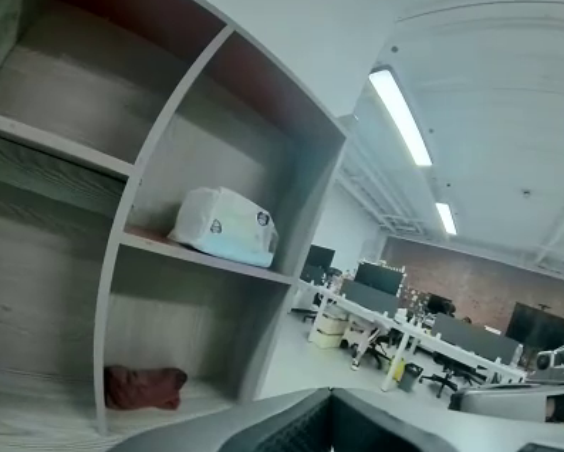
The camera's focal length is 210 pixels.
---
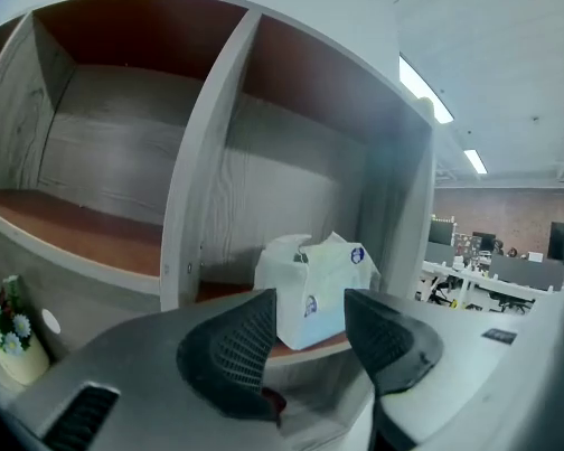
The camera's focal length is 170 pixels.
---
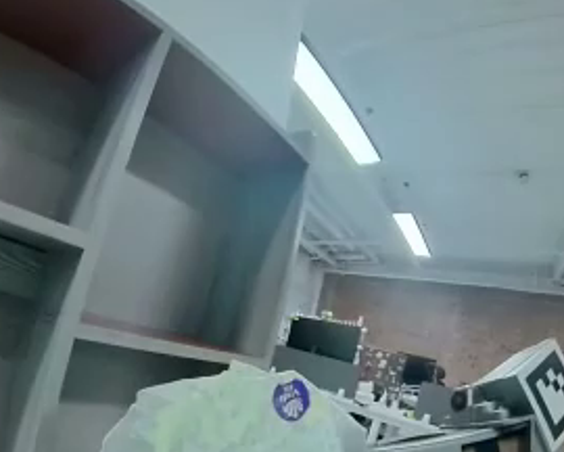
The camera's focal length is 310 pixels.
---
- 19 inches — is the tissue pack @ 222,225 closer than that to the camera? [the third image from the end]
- yes
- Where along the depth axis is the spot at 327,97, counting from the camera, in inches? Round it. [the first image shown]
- I'd say 21 inches.
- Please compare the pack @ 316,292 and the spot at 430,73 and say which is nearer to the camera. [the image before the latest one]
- The pack @ 316,292 sits closer.
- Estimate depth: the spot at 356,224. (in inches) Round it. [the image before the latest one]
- Approximately 11 inches.
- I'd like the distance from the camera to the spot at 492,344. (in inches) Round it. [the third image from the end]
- Depth: 46 inches.
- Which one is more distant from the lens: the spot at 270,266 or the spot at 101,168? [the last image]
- The spot at 270,266 is farther.
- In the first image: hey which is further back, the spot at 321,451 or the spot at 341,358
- The spot at 341,358 sits farther back.
